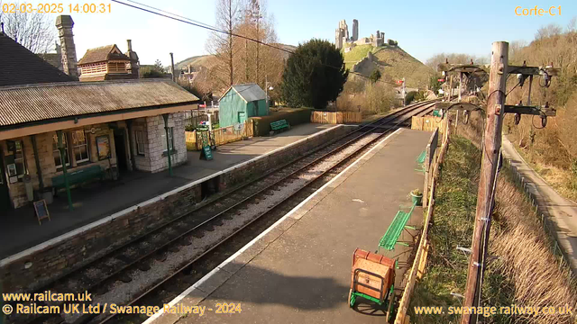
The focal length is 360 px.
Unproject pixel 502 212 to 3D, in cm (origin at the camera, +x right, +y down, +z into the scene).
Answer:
(659, 157, 1100)

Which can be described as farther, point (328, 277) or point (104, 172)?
point (104, 172)

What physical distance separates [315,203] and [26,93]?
9.37 meters

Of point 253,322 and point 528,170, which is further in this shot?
point 528,170

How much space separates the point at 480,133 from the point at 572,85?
22.7 feet

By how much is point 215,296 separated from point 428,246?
14.0ft

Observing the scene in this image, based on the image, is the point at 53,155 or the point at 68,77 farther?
the point at 68,77

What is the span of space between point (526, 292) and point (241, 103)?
2075 cm

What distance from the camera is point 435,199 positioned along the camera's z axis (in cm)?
1048

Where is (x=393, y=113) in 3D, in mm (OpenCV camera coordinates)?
(11288, -5184, 38406)

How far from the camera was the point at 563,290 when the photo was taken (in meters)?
7.30

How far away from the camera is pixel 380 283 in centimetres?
579

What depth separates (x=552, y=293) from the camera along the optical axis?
6.89m

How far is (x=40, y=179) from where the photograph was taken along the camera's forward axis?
440 inches

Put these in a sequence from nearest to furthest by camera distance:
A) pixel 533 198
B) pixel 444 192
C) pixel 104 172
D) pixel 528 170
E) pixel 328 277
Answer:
pixel 328 277 → pixel 444 192 → pixel 104 172 → pixel 533 198 → pixel 528 170

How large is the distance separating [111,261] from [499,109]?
9.18 meters

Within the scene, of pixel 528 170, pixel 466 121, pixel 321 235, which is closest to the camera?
pixel 466 121

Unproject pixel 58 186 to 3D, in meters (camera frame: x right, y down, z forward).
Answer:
(-7.58, 0.82, 11.76)

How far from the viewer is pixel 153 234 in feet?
34.9

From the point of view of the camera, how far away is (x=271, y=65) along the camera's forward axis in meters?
38.8

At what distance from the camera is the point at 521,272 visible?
23.9 feet

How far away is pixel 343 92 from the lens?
39.0 m

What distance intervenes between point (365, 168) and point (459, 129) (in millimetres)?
13291
